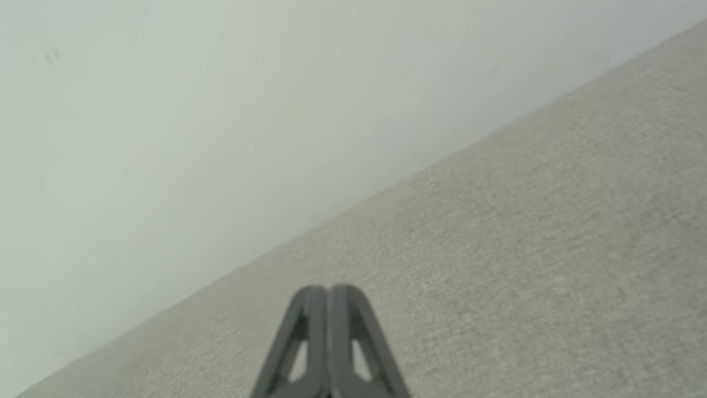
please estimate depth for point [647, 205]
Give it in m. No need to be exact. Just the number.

0.29

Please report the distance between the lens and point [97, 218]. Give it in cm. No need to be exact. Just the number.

76

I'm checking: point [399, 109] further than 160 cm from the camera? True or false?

False

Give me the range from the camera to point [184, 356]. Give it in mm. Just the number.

449

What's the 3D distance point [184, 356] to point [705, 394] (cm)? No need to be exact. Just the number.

36

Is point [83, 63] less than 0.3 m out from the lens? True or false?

False

